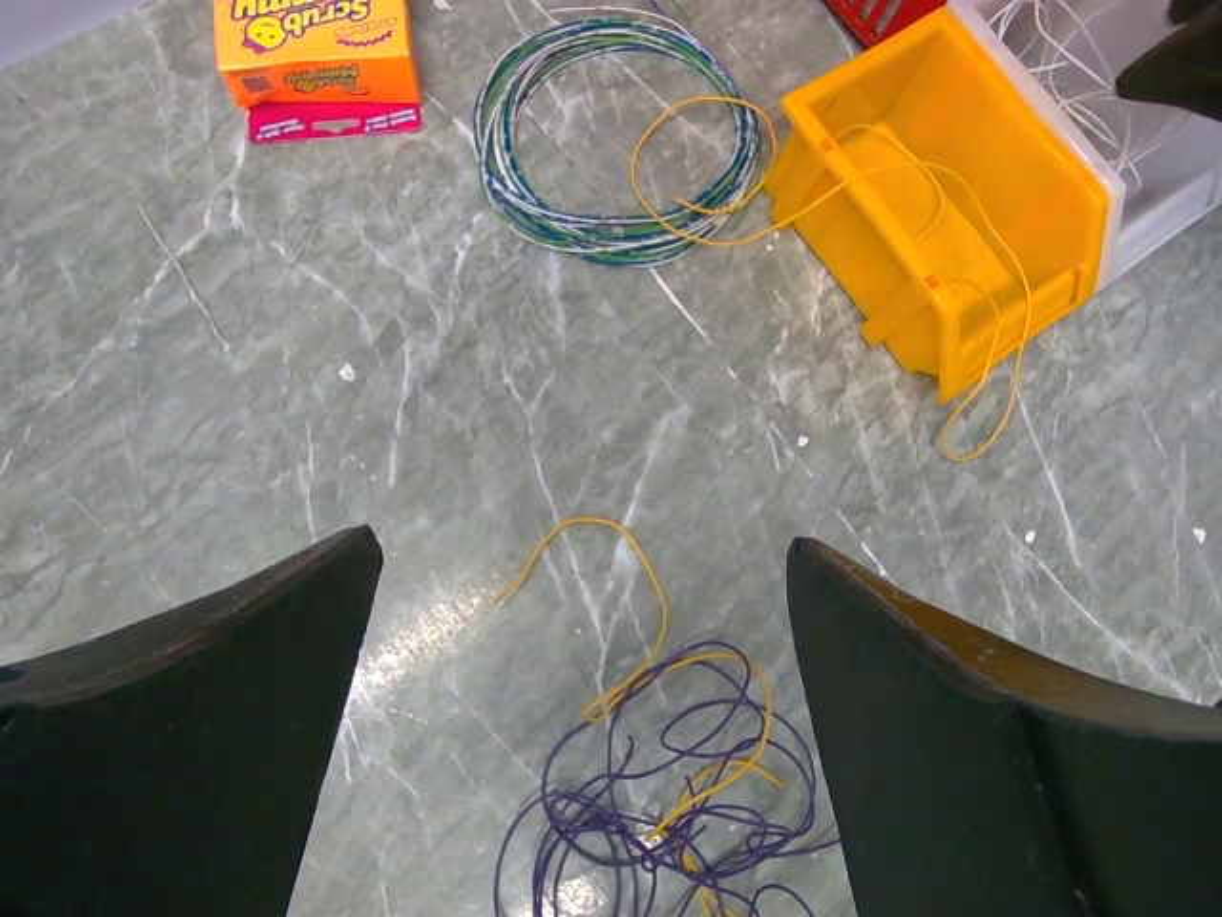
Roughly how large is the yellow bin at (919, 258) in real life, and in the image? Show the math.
Physical size: about 18.2 cm
Edge pixels: (839, 68), (1036, 331)
Size in the image = sqrt((1036 - 839)^2 + (331 - 68)^2) = 329 px
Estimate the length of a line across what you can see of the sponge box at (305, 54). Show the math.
Physical size: about 10.4 cm
Edge pixels: (218, 54), (411, 54)
Size in the image = 411 - 218 = 193 px
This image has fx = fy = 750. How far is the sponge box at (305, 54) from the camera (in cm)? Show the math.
Depth = focal length * physical size / size in the image = 750 * 10.4 / 193 = 40.4 cm
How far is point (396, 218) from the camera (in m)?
0.435
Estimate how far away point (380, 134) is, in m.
0.446
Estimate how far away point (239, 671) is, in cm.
9.6
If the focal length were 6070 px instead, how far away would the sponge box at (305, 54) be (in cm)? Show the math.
Depth = focal length * physical size / size in the image = 6070 * 10.4 / 193 = 327.1 cm
